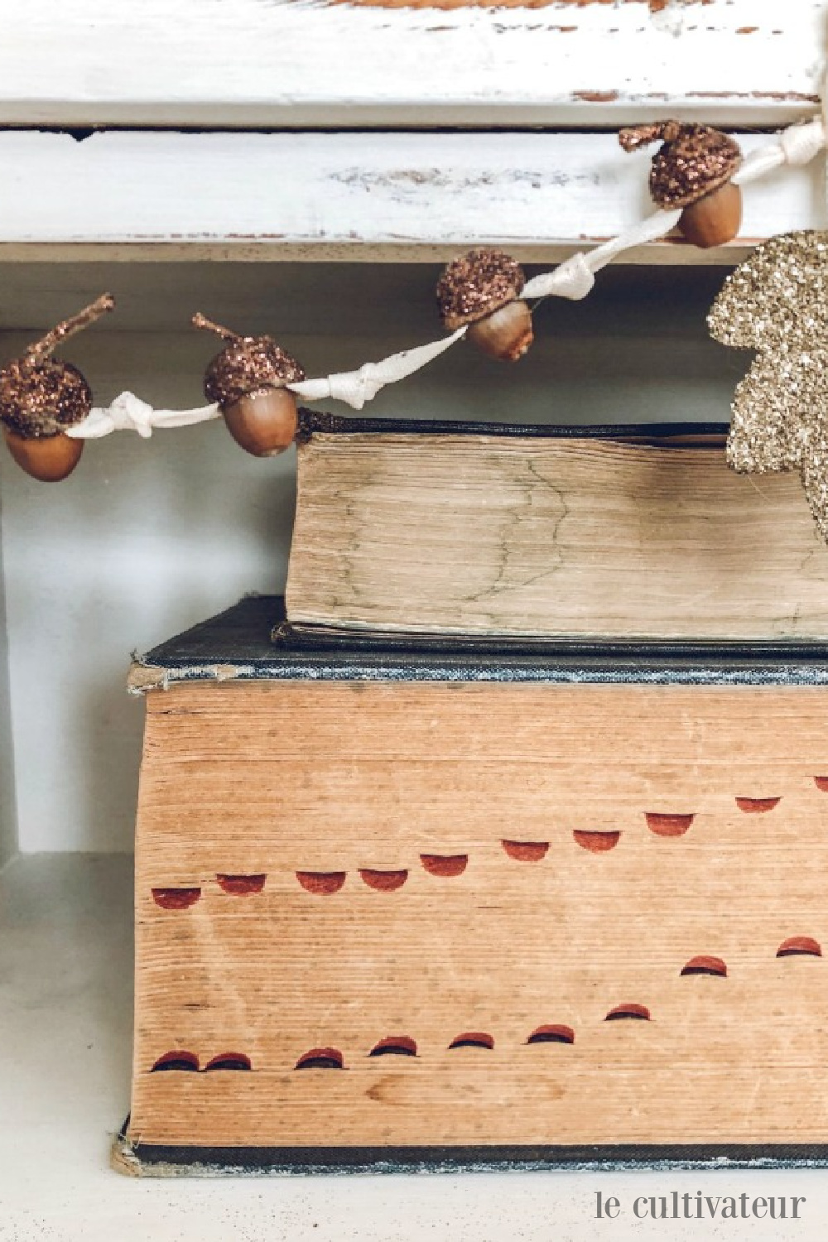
The brown acorn at pixel (253, 390) width, in inches?
0.7 in
Width across the copper glitter acorn cap at pixel (684, 161), please. (Unit: inches)
0.7 in
The length of the brown acorn at pixel (253, 390) is what, in inches?
1.3 in
How long is the acorn stem at pixel (69, 327) at its longest point, in inches?
0.8 in
